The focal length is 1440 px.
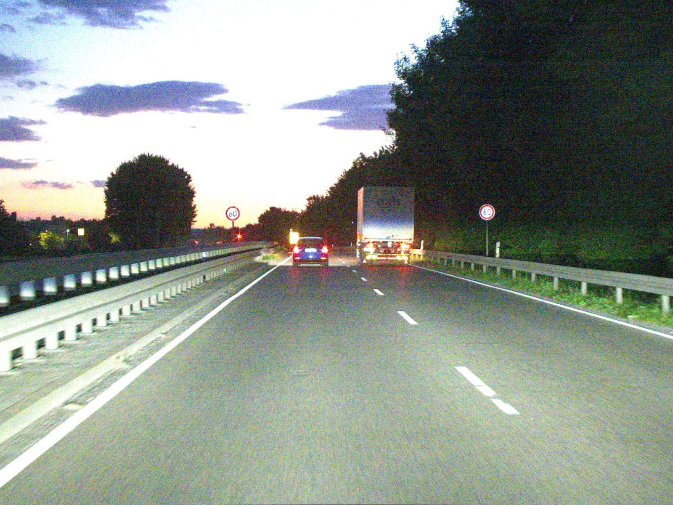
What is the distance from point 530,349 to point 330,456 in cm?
1006

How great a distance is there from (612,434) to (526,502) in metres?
3.20

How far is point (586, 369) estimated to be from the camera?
54.9 feet

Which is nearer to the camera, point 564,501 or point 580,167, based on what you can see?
point 564,501

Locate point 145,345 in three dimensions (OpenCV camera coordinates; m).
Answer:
(-2.45, 1.18, 18.46)

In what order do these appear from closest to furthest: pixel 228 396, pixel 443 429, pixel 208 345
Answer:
pixel 443 429, pixel 228 396, pixel 208 345

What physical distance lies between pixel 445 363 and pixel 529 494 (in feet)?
28.6

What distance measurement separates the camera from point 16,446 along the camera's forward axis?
34.0 feet

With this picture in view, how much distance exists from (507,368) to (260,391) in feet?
12.4

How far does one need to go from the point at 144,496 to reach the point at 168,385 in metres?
6.12

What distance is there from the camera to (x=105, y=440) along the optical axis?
35.3 feet

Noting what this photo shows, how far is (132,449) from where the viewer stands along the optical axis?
1045 centimetres

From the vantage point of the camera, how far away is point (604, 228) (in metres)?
44.4

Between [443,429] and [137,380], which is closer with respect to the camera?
[443,429]

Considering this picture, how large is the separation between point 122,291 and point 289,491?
1218 cm

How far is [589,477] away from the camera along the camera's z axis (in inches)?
365

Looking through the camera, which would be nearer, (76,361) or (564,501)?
(564,501)

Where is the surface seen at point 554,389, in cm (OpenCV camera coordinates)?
(219, 137, 1452)

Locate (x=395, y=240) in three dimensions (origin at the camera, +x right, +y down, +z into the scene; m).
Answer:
(2.89, -0.60, 70.73)

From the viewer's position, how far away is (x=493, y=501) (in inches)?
334

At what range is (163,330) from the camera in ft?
70.0

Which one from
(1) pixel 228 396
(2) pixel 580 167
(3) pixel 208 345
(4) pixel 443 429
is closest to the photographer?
(4) pixel 443 429

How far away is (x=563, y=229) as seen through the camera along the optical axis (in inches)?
2189
